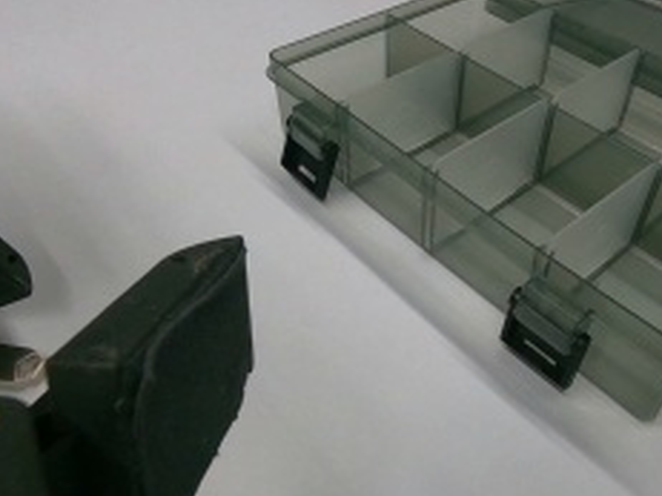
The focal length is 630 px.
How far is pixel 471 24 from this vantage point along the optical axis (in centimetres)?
31.8

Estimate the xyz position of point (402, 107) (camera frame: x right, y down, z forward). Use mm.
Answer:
(30, -58, 253)

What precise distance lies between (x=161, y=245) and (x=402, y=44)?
13.7 centimetres

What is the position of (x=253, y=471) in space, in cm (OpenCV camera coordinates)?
(-2.0, 6.2, 17.9)

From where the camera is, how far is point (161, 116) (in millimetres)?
301

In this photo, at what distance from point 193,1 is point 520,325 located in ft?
0.968

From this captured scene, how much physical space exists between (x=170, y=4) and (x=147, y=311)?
350 millimetres

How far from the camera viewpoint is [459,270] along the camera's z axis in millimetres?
218

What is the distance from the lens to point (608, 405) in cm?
18.2

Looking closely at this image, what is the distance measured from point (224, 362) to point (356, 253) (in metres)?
0.149

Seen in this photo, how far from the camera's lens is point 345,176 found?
0.251m

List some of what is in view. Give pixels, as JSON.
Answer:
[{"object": "grey clear compartment box", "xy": [402, 213]}]

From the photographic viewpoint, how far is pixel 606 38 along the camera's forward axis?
10.45 inches

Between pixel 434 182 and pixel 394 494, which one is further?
pixel 434 182

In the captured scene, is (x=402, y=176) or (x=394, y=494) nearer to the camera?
(x=394, y=494)

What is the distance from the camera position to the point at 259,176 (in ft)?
0.880

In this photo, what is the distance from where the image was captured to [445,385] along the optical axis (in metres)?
0.192

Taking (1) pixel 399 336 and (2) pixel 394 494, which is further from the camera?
(1) pixel 399 336
